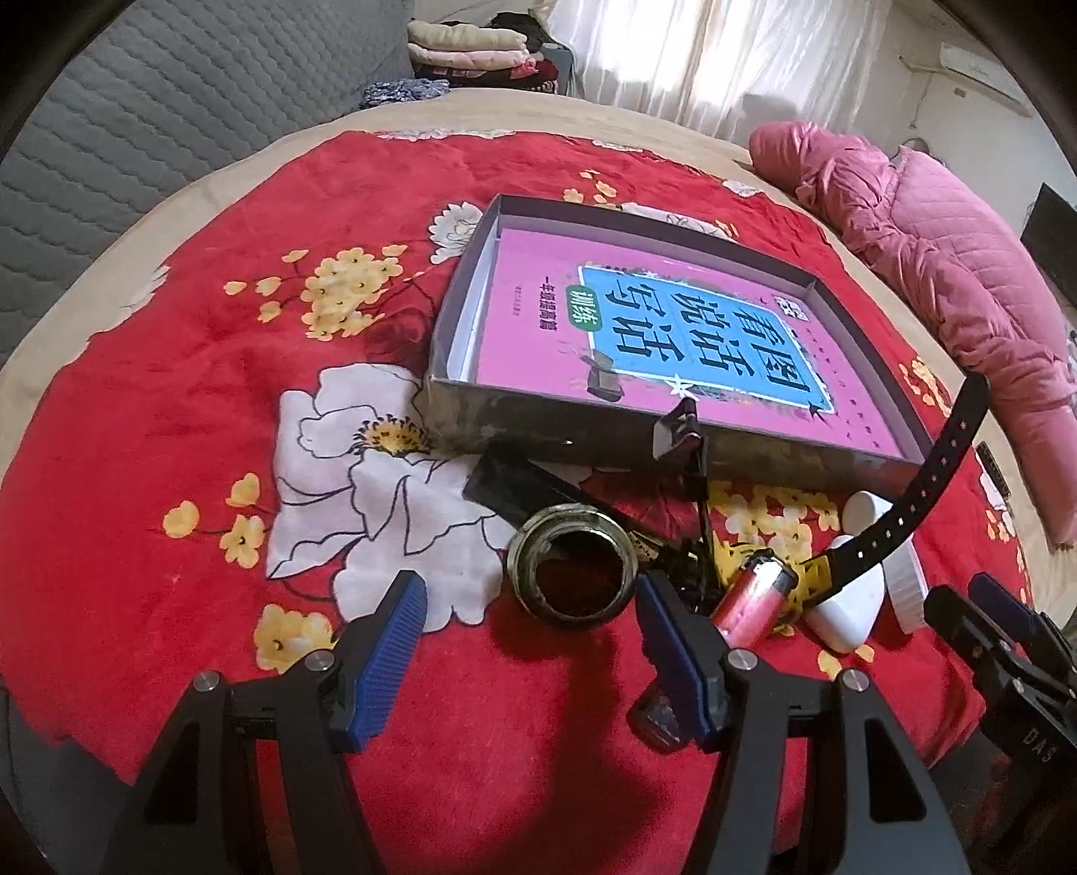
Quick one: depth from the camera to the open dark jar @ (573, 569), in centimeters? The open dark jar @ (573, 569) sits about 14.0 cm away.
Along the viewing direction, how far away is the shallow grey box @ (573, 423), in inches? Approximately 6.0 in.
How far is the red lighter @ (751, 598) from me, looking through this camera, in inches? I'd estimate 5.0 in.
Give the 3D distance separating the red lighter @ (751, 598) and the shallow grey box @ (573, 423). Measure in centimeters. Somewhere around 9.2 cm.
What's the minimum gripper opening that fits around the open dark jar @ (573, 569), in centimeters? About 4.1 cm.
